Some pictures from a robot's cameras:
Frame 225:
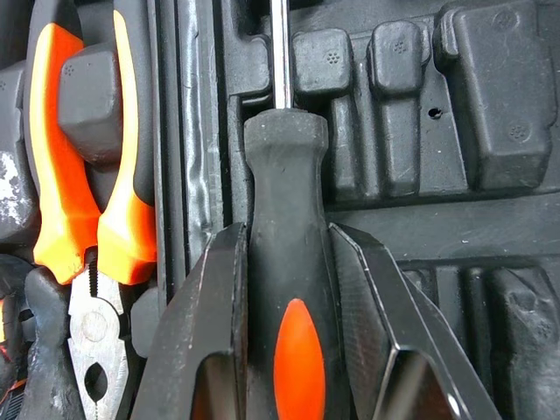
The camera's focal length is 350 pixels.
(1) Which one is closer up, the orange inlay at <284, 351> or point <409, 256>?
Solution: The orange inlay at <284, 351>.
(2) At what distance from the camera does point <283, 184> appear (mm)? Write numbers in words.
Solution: Eighty-seven millimetres.
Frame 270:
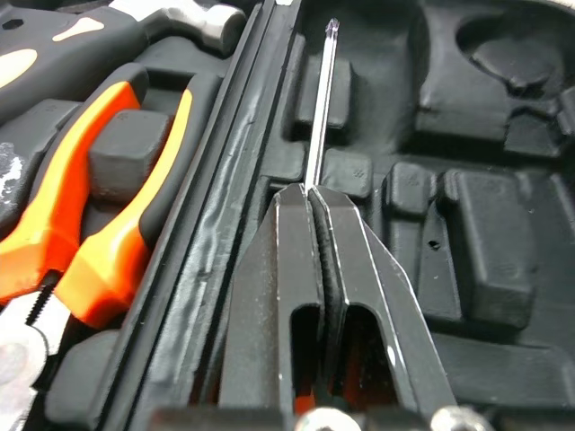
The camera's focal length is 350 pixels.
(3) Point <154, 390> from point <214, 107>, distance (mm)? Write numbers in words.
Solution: Ninety-one millimetres.
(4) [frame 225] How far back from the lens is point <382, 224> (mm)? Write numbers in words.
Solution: One hundred eleven millimetres.
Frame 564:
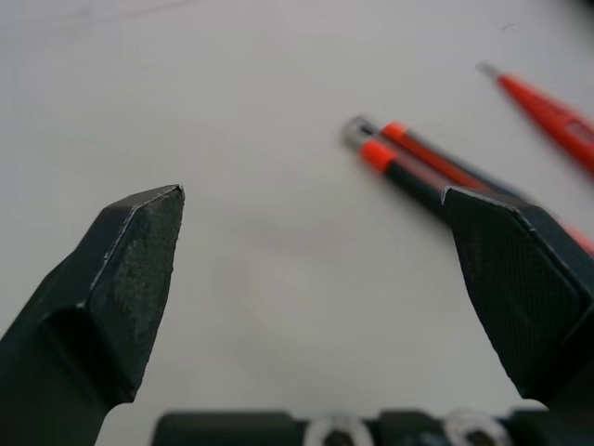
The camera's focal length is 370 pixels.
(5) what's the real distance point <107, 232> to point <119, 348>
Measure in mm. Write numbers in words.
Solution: Twenty millimetres.
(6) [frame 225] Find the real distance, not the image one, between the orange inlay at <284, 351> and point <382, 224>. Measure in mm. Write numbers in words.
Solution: Fifty-four millimetres.
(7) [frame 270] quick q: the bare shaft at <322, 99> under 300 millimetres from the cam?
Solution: Yes.
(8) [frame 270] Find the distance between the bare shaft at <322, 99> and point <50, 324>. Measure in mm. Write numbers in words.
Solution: One hundred eleven millimetres.
